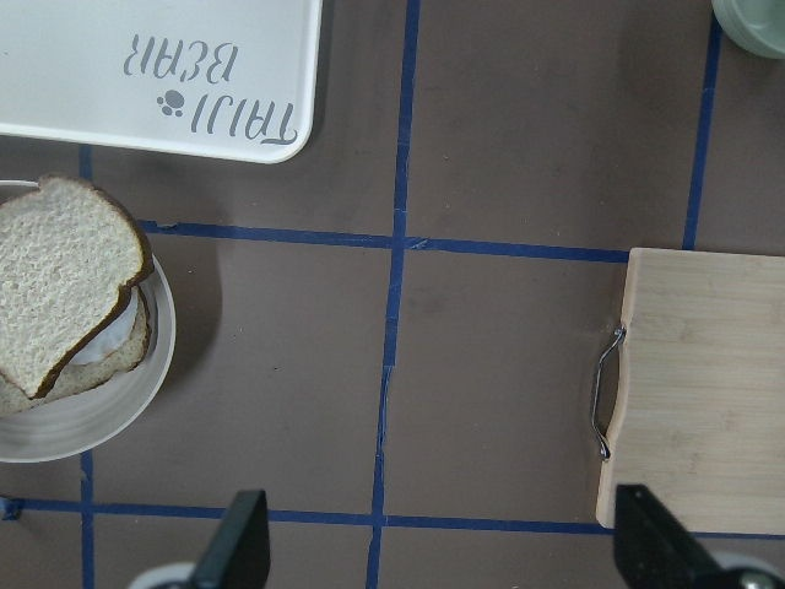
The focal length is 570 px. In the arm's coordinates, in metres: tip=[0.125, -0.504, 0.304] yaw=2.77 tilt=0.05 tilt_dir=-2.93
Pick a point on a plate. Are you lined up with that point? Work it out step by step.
Plate: pixel (69, 426)
Spot straight below the gripper: (395, 333)
Gap right in the image ≈ -0.261 m
Gap up in the image ≈ -0.064 m
Image right, in the arm's axes = (cos(yaw), sin(yaw)) = (cos(2.77), sin(2.77)) = (-0.932, 0.363)
Image up, in the arm's axes = (-sin(yaw), cos(yaw)) = (-0.363, -0.932)
Move = gap right × image right + gap up × image up = -0.261 × (-0.932, 0.363) + (-0.064) × (-0.363, -0.932) = (0.266, -0.035) m
Goal = tip + move = (0.125, -0.504) + (0.266, -0.035) = (0.391, -0.539) m
Distance to move = √(0.266² + (-0.035)²) = 0.268 m
Lined up (within 0.02 m)? 0.268 ≥ 0.02, so no
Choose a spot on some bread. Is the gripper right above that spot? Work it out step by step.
Bread: pixel (75, 252)
Spot straight below the gripper: (395, 333)
Gap right in the image ≈ -0.205 m
Gap up in the image ≈ 0.072 m
Image right, in the arm's axes = (cos(yaw), sin(yaw)) = (cos(2.77), sin(2.77)) = (-0.932, 0.363)
Image up, in the arm's axes = (-sin(yaw), cos(yaw)) = (-0.363, -0.932)
Move = gap right × image right + gap up × image up = -0.205 × (-0.932, 0.363) + 0.072 × (-0.363, -0.932) = (0.165, -0.142) m
Goal = tip + move = (0.125, -0.504) + (0.165, -0.142) = (0.290, -0.646) m
Distance to move = √(0.165² + (-0.142)²) = 0.218 m
Lined up (within 0.02 m)? 0.218 ≥ 0.02, so no
